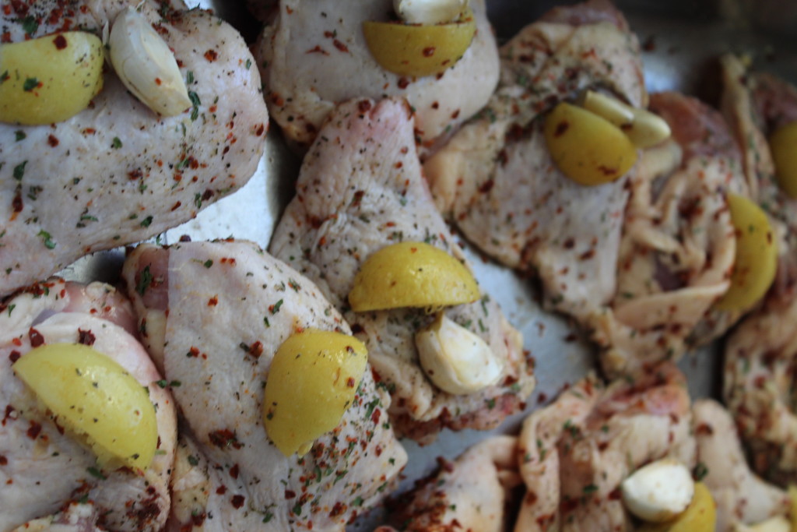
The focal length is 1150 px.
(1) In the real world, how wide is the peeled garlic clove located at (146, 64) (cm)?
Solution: roughly 1.9 cm
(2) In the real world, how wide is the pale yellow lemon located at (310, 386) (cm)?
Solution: roughly 3.0 cm
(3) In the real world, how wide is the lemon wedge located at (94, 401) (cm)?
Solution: roughly 2.6 cm
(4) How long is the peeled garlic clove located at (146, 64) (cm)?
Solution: roughly 3.8 cm
